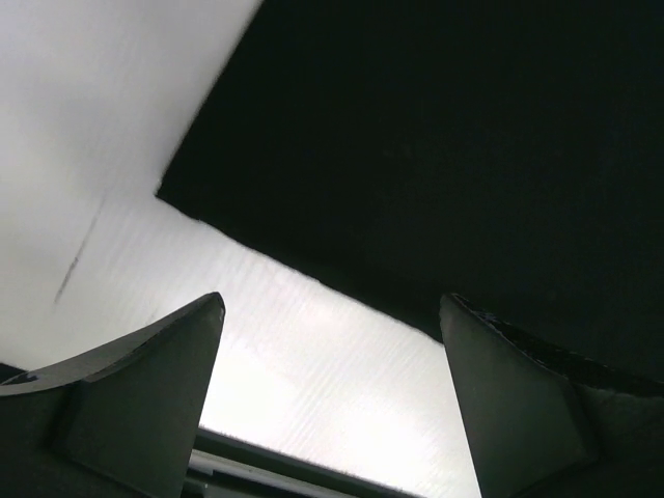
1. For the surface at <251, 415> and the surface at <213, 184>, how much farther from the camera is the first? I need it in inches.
about 2.3 inches
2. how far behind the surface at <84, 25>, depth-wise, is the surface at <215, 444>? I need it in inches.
about 3.8 inches
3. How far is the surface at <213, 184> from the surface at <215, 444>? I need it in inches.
about 6.2 inches
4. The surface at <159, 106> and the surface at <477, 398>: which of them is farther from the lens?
the surface at <159, 106>
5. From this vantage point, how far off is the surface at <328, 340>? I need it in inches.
about 8.7 inches
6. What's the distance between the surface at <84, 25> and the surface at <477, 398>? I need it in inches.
about 7.1 inches
